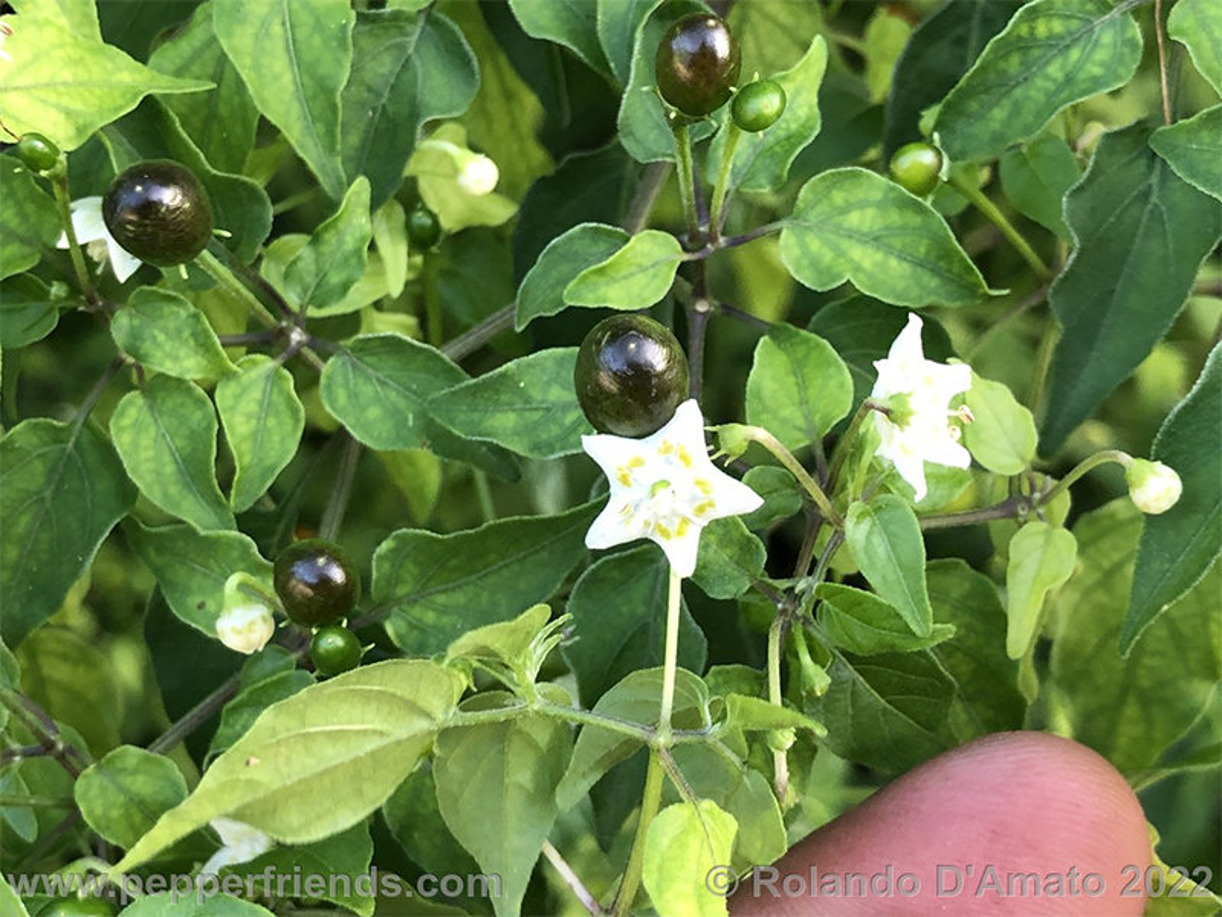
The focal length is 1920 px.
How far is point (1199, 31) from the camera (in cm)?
13.7
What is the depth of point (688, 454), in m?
0.12
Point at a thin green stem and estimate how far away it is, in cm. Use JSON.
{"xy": [669, 656], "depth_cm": 12.5}
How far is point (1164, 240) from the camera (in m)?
0.15
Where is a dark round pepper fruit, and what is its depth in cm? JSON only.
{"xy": [630, 375], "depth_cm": 12.2}
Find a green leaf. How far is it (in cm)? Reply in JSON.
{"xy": [318, 757], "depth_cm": 12.1}
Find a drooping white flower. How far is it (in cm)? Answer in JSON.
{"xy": [918, 408], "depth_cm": 12.8}
